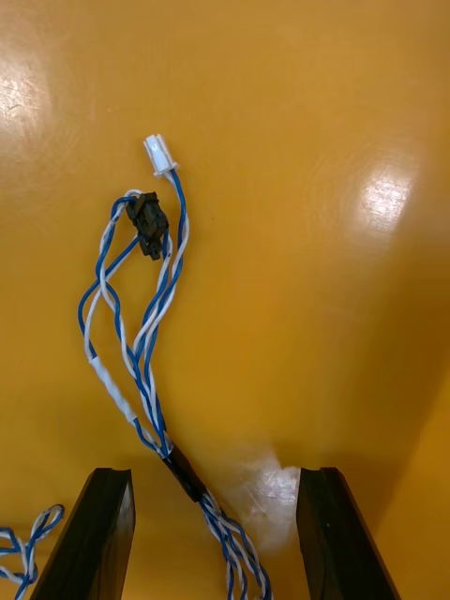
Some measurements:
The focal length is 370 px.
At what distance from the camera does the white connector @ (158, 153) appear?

Approximately 8cm

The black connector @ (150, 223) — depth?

Approximately 8cm

